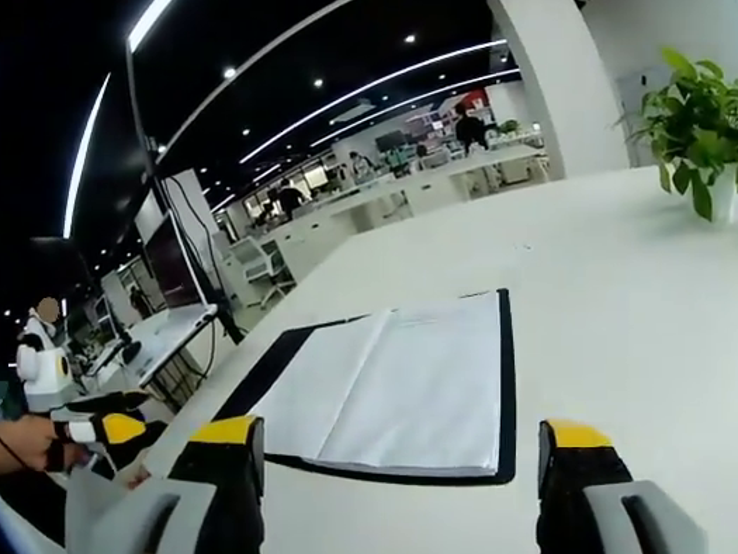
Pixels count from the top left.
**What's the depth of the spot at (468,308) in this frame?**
41.7 centimeters or so.

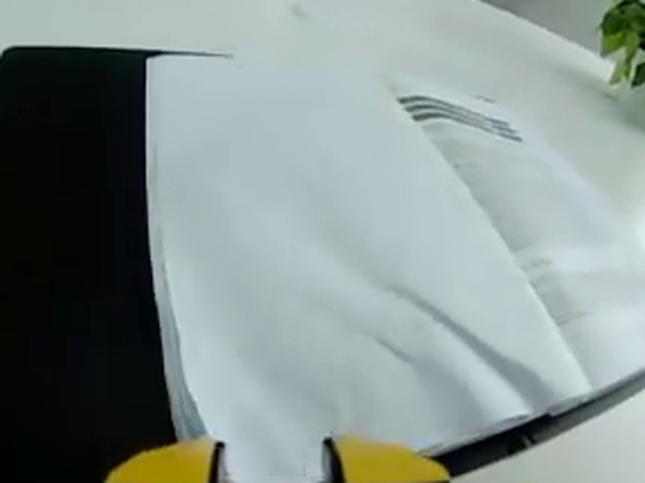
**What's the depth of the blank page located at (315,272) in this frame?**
20.5 centimeters or so.

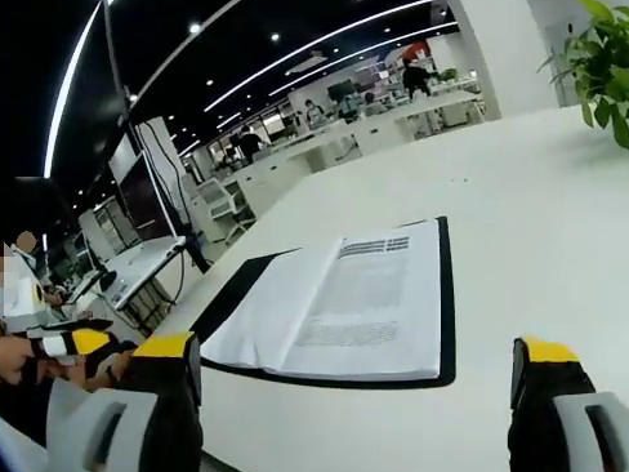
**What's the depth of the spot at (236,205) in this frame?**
335.9 centimeters or so.

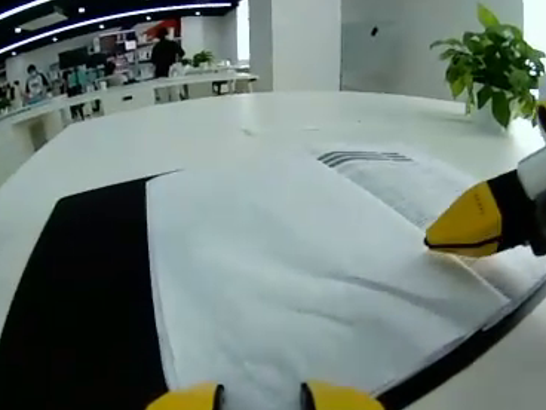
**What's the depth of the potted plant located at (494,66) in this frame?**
63.5 centimeters or so.

